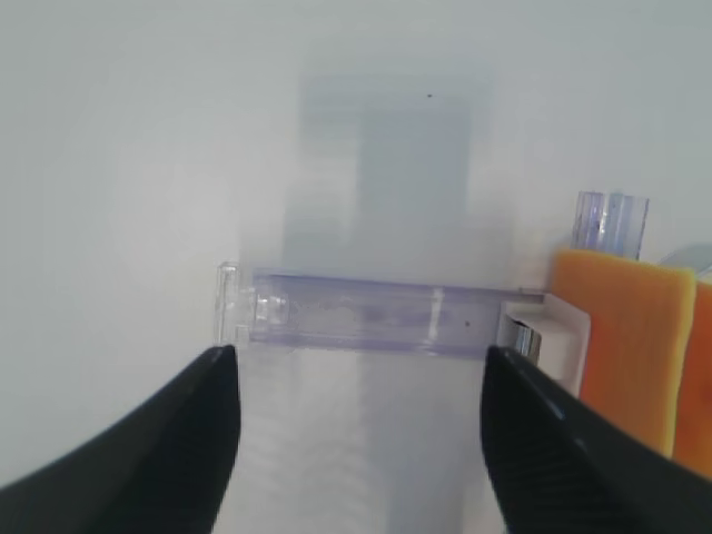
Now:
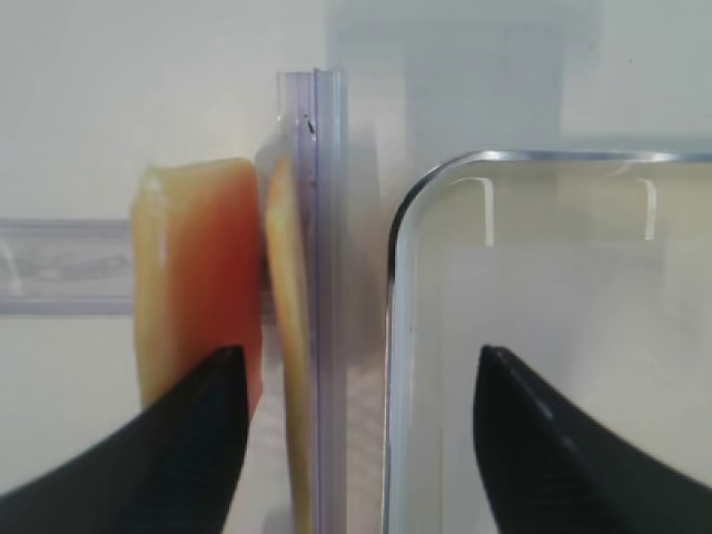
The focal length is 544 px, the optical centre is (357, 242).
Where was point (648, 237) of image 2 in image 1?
out of view
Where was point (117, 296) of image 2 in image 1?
[431, 340]
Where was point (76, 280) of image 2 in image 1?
[404, 327]
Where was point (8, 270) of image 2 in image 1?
[356, 317]
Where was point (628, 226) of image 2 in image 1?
out of view
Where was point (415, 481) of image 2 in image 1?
hidden
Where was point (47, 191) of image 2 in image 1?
[396, 261]
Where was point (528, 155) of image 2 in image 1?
out of view
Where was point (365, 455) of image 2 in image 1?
hidden
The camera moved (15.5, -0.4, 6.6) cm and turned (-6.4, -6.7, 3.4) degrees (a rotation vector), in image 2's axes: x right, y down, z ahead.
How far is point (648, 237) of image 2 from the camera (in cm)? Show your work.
In image 1: out of view, so can't triangulate
Depth by eye ≈ 19.4 cm
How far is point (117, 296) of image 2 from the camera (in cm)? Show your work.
In image 1: (431, 340)
Lens distortion: small
With the camera's turn undone = (431, 340) rotated by (6.4, 6.7, -3.4) degrees = (500, 273)
Shift in x = 500 − 117 = 383 px
Pixels from centre = 500 − 357 = 143 px
Depth = (focal length × move right − pixels from centre × move ahead) / shift = (544 × 15.5 − 143 × 6.6) / 383 = (8432 − 943.8) / 383 = 7488.2 / 383 = 19.6 cm
